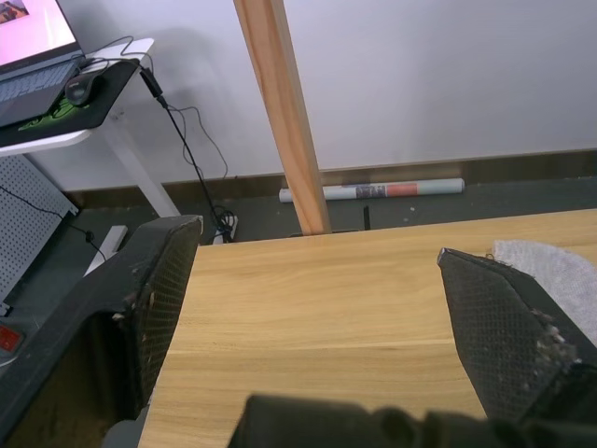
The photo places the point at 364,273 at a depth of 13 inches.
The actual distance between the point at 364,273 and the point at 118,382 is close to 11 inches.
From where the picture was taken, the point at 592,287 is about 10 inches away.
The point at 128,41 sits 36 inches from the camera.
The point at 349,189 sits 49 inches from the camera.
